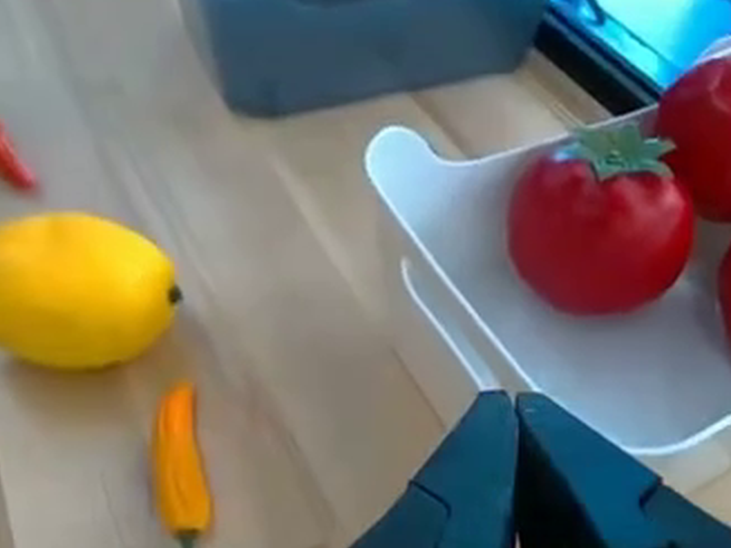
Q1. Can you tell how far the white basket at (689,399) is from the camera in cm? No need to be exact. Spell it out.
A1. Twenty-six centimetres

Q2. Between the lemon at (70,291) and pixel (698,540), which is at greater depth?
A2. The lemon at (70,291)

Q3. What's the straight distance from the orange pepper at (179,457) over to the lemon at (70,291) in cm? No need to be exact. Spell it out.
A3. Six centimetres

